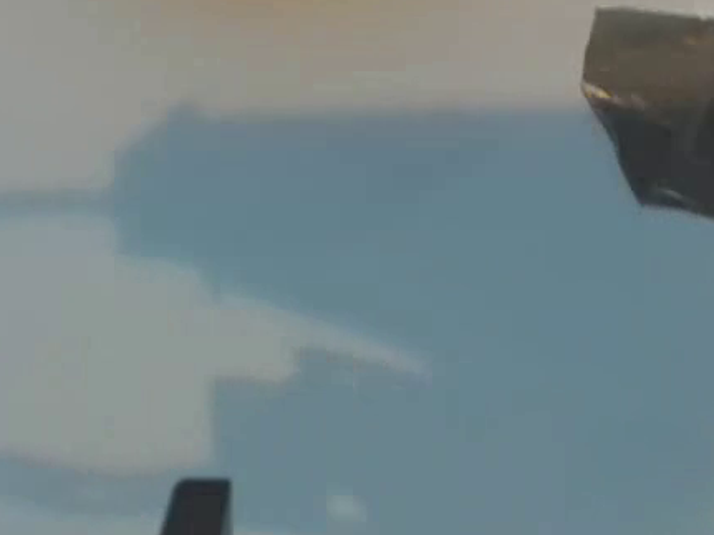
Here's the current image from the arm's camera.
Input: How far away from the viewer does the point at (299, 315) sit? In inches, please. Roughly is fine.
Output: Depth: 14 in.
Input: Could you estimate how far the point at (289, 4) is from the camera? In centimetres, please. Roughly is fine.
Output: Around 31 cm.
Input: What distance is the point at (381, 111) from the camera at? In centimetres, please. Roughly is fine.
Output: 32 cm from the camera.
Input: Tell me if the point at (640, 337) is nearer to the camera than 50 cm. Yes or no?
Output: yes
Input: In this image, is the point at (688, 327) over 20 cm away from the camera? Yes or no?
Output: yes
